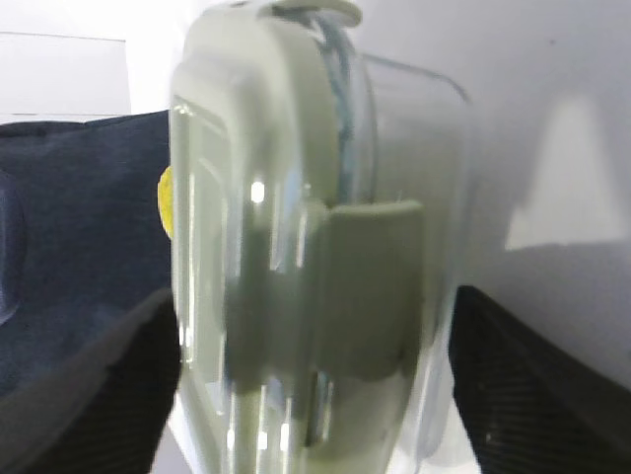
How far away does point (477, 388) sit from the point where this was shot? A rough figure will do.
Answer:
Maybe 4in.
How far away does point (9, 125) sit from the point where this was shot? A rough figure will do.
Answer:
Maybe 16in.
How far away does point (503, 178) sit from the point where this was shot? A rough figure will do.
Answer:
Maybe 4in.
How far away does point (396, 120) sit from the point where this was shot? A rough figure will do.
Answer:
Maybe 6in.
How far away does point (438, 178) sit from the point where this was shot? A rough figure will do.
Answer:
Maybe 5in.
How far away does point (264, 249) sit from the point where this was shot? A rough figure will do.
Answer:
Maybe 3in.
